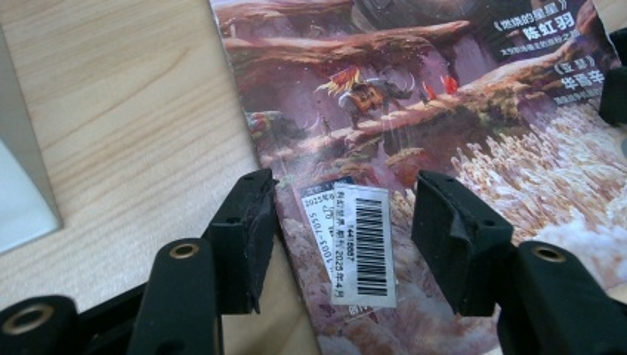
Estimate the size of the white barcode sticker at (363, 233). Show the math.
Actual size ≈ 3.7 cm
Edges: (363, 187), (363, 305)
Apparent size = 305 − 187 = 118 px
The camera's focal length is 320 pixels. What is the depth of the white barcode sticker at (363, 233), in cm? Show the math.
Depth = focal length × actual size ÷ apparent size = 320 × 3.7 ÷ 118 = 10.0 cm
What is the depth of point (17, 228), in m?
0.097
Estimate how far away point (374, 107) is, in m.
0.122
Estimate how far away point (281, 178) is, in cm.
9.8
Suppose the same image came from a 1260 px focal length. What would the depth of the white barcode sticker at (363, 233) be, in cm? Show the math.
Depth = focal length × actual size ÷ apparent size = 1260 × 3.7 ÷ 118 = 39.5 cm
